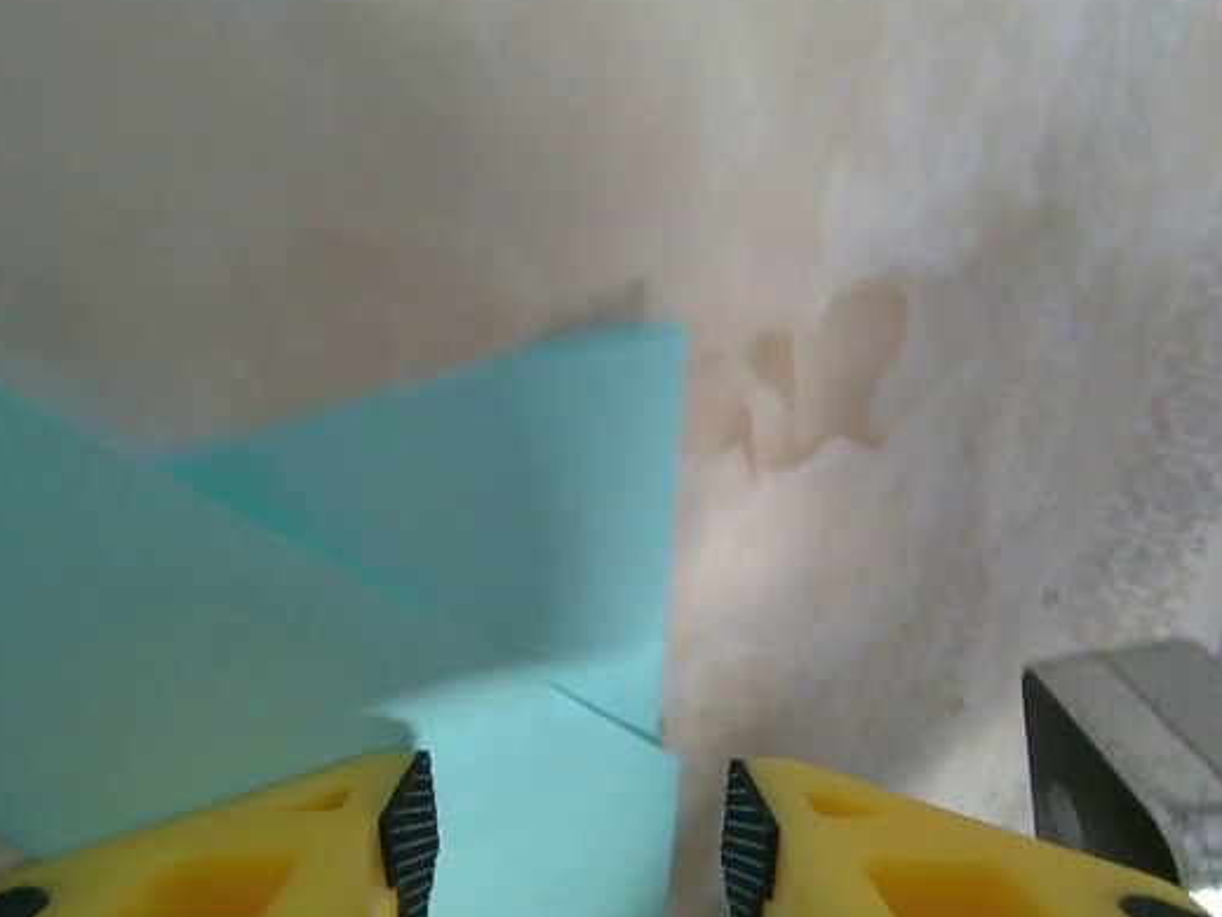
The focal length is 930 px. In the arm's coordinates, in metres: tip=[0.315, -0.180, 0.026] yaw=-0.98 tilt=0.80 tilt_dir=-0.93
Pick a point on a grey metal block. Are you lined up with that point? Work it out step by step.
Grey metal block: pixel (1176, 784)
Spot straight below the gripper: (499, 740)
Error right in the image ~ 0.052 m
Error up in the image ~ -0.005 m
Image right, in the arm's axes = (cos(yaw), sin(yaw)) = (cos(-0.98), sin(-0.98)) = (0.557, -0.830)
Image up, in the arm's axes = (-sin(yaw), cos(yaw)) = (0.830, 0.557)
Move = error right * image right + error up * image up = 0.052 * (0.557, -0.830) + (-0.005) * (0.830, 0.557) = (0.025, -0.046) m
Goal = tip + move = (0.315, -0.180) + (0.025, -0.046) = (0.340, -0.226) m
Distance to move = sqrt(0.025**2 + (-0.046)**2) = 0.052 m
Lined up (within 0.02 m)? 0.052 >= 0.02, so no
